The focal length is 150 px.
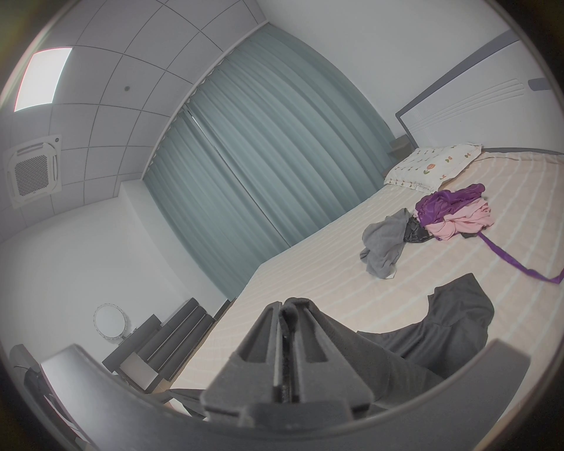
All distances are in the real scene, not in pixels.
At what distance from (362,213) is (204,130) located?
2.087 metres

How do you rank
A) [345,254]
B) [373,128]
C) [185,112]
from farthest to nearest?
[185,112]
[373,128]
[345,254]

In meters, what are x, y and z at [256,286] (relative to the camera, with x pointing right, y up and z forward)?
(-0.200, -0.490, 1.173)

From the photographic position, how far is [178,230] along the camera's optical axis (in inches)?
91.92

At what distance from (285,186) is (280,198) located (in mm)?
143

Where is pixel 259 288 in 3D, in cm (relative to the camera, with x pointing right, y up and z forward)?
(-16.7, -47.1, 109.4)

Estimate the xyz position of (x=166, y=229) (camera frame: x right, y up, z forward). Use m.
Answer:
(-2.016, -0.071, 2.289)

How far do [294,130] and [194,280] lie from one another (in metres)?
2.638

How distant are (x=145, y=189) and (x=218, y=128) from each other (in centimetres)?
194.0

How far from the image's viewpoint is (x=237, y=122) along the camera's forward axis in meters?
1.561

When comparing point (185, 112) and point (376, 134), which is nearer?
point (376, 134)

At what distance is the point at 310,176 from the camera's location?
156.5 cm

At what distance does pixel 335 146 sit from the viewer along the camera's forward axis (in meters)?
1.412

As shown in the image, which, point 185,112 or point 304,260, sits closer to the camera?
point 304,260

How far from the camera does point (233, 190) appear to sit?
1.839m

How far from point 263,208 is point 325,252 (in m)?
1.083

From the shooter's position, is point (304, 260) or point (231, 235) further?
point (231, 235)

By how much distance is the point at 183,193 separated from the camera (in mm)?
2066

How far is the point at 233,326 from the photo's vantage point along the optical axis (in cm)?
78.4

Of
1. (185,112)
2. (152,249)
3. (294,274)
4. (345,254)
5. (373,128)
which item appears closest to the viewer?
(345,254)

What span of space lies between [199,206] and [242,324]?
1.833 metres

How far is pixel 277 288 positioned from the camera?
35.26 inches

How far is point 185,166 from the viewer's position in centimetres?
191.7
